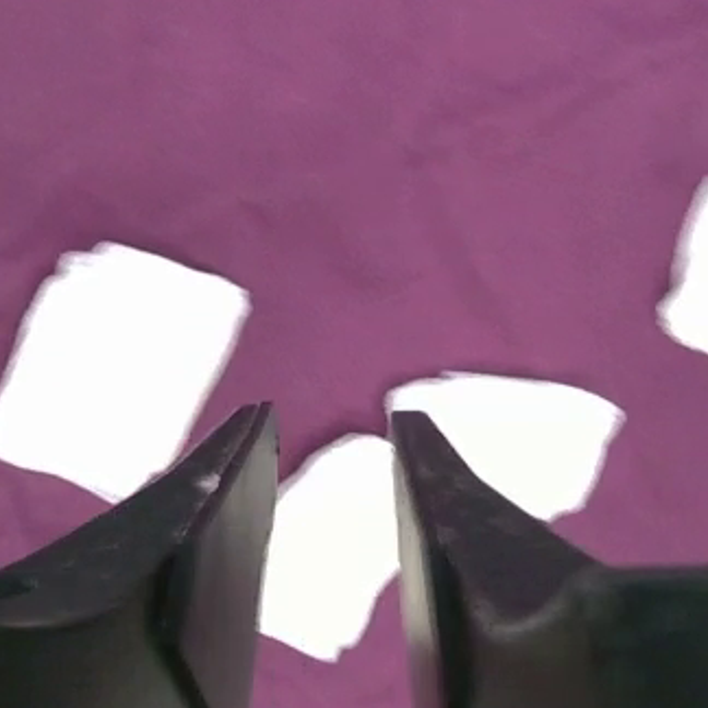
1. fingertips to the dark purple cloth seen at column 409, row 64, forward component along the gripper's pointing direction only? Report lengths in cm.
14.7
2. How far is the dark purple cloth laterally from where the fingertips are? Report lengths in cm. Positive means left.
-2.0
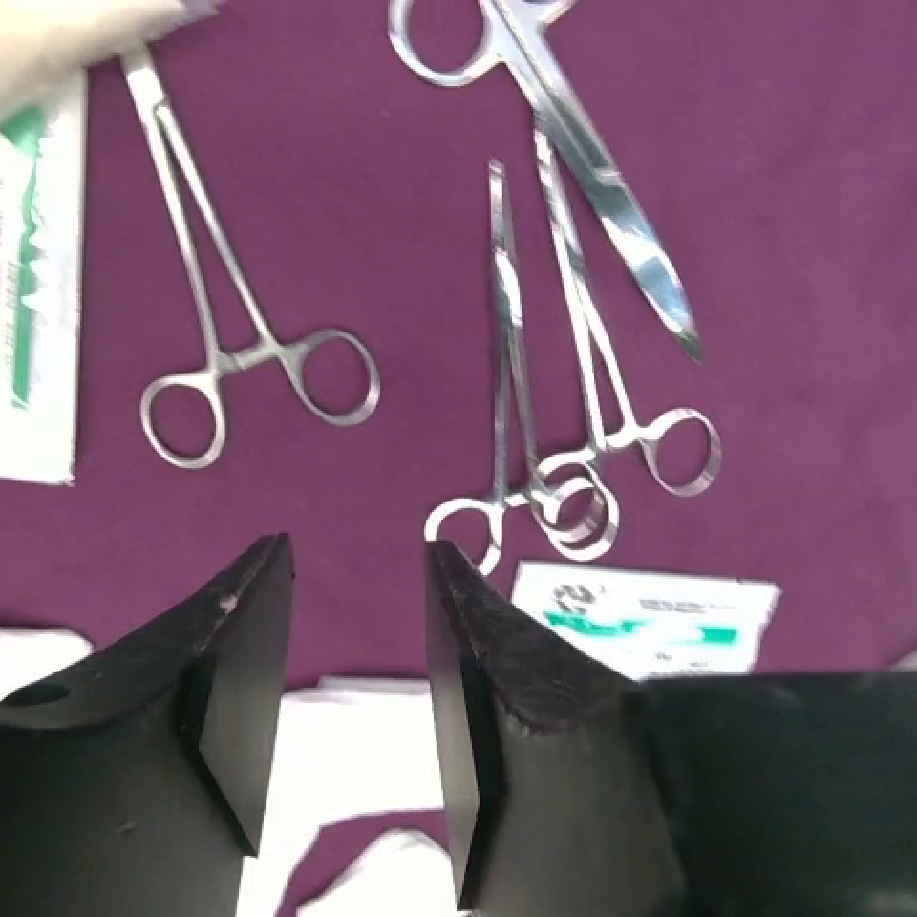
3. fingertips to the cloth seen at column 803, row 144, forward component along the gripper's pointing direction only? Report lengths in cm.
12.0
4. How far is the cloth seen at column 803, row 144 laterally from where the fingertips are? Report lengths in cm. Use signs: + is left.
-12.4
